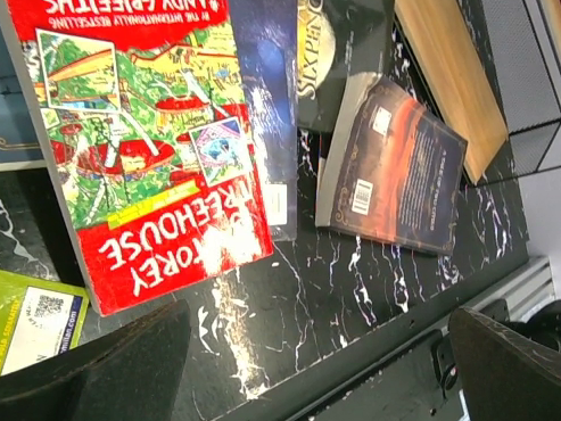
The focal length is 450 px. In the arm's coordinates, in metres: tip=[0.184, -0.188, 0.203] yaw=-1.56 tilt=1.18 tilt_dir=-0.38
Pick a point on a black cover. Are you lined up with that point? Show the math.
Black cover: pixel (357, 8)
Spot straight below the gripper: (118, 318)
Gap right in the image ≈ 0.171 m
Gap up in the image ≈ 0.291 m
Image right, in the arm's axes = (cos(yaw), sin(yaw)) = (cos(-1.56), sin(-1.56)) = (0.011, -1.000)
Image up, in the arm's axes = (-sin(yaw), cos(yaw)) = (1.000, 0.011)
Move = gap right × image right + gap up × image up = 0.171 × (0.011, -1.000) + 0.291 × (1.000, 0.011) = (0.293, -0.168) m
Target = tip + move = (0.184, -0.188) + (0.293, -0.168) = (0.477, -0.356) m
Distance to move = √(0.293² + (-0.168)²) = 0.338 m
Lined up (within 0.02 m)? 0.338 ≥ 0.02, so no
